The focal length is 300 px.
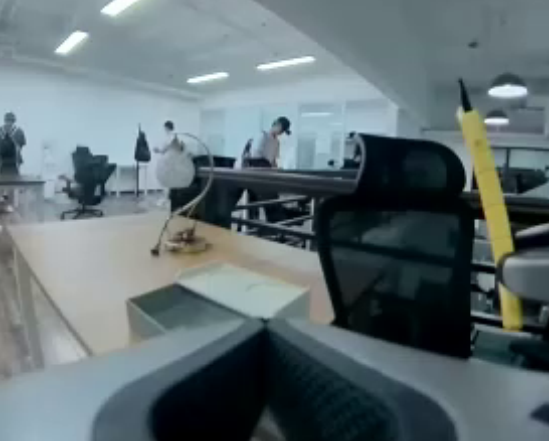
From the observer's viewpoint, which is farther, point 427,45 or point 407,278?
point 427,45

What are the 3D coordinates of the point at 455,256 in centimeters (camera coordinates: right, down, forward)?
(44.2, 9.9, 69.0)

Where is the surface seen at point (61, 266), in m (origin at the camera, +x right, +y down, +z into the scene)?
(-0.590, 0.146, 0.749)

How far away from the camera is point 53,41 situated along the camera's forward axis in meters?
4.075

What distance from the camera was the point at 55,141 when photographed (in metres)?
4.580

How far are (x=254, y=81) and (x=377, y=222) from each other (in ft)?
20.204

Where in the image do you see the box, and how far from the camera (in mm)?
[214,301], 559 mm

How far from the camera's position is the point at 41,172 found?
4.502 metres

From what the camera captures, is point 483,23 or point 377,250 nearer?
point 377,250

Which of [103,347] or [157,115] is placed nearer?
[103,347]

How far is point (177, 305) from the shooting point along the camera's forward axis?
2.029 feet

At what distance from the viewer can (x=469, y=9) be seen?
3.245 meters

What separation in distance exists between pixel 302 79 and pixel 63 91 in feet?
15.279

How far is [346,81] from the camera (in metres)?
5.380

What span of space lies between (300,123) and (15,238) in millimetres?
5440

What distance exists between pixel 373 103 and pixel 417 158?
5198mm

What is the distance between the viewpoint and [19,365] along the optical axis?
122.3 centimetres

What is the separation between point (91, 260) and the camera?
82.5 centimetres
